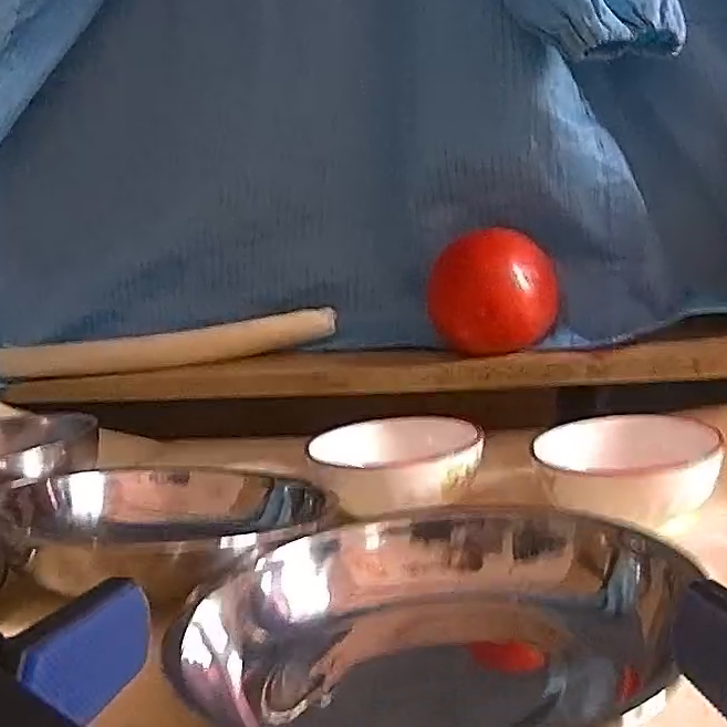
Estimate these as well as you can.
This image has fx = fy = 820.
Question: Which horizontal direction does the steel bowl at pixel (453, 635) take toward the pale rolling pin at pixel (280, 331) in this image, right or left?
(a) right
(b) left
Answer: (b)

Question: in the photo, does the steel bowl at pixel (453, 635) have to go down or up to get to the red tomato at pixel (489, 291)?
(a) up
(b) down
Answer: (a)

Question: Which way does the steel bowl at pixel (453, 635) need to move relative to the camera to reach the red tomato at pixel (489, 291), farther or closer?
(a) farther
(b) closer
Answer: (a)

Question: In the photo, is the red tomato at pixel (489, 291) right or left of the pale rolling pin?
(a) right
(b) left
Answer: (a)

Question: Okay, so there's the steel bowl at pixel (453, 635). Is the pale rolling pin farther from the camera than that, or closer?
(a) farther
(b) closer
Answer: (a)

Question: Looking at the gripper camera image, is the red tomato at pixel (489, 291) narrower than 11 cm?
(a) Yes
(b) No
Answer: (a)

